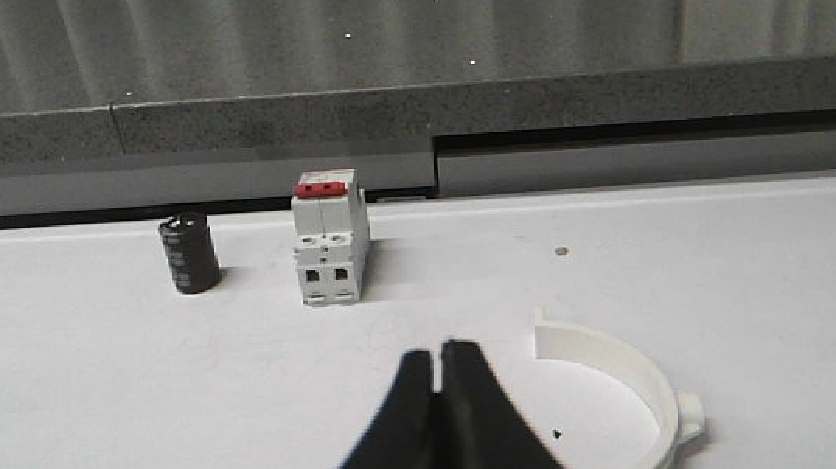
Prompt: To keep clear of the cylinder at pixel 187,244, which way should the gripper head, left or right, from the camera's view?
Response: Right.

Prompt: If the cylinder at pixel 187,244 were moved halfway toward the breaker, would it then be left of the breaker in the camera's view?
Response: Yes.

